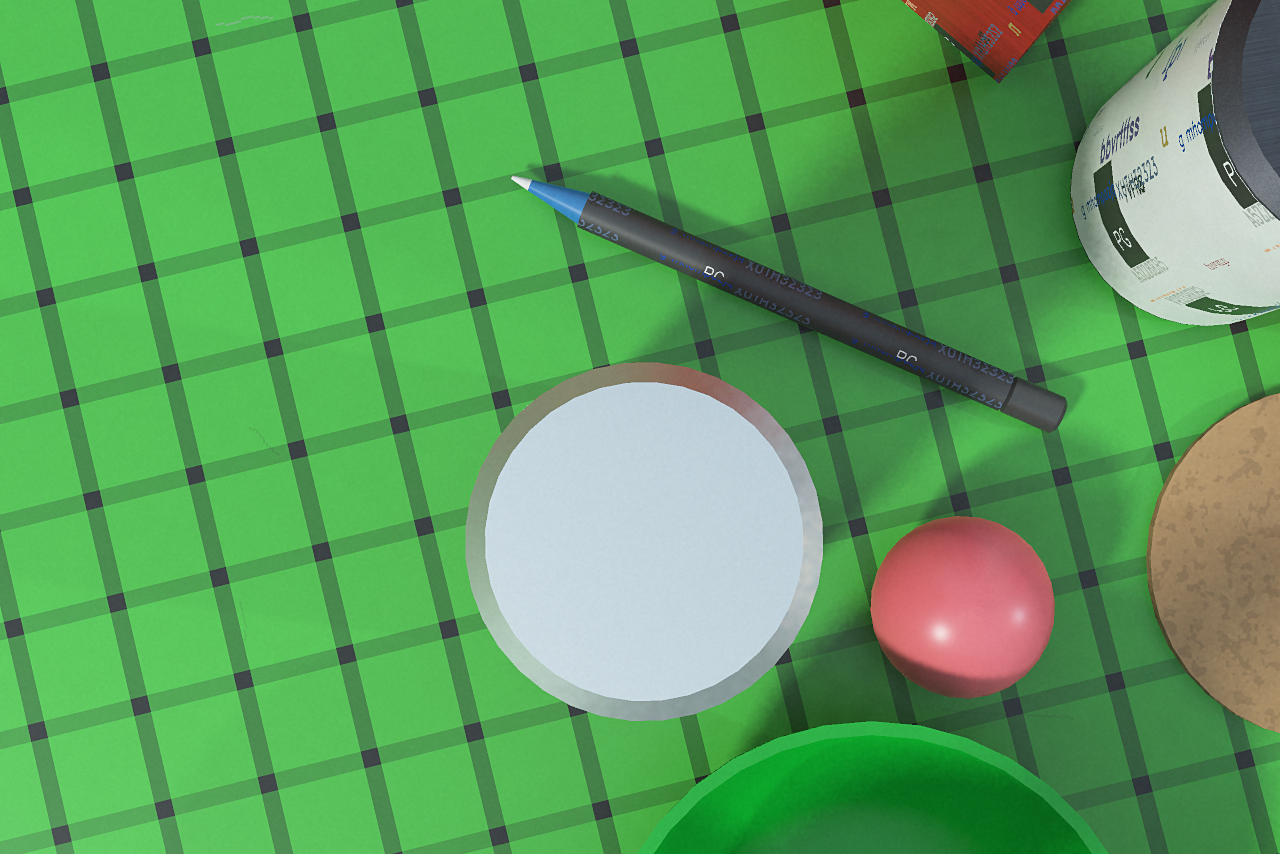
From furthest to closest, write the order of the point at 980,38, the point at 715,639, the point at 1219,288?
1. the point at 980,38
2. the point at 1219,288
3. the point at 715,639

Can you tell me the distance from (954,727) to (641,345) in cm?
12.2

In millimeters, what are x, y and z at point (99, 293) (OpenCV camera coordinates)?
(-135, -33, 458)

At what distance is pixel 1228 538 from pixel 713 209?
15.1 centimetres

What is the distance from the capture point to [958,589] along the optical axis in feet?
1.35

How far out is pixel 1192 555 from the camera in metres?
0.45

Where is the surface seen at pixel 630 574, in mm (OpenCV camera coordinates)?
(-2, 27, 333)

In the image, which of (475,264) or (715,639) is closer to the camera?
(715,639)

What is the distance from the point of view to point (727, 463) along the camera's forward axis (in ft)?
1.09

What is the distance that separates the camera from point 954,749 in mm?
405

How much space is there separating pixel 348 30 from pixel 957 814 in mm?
245

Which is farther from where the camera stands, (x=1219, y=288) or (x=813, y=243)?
(x=813, y=243)

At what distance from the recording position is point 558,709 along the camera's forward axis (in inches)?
17.82

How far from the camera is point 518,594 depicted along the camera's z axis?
332 millimetres

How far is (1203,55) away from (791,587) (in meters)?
0.13

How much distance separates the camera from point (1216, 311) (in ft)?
1.40

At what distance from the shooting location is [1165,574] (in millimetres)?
450
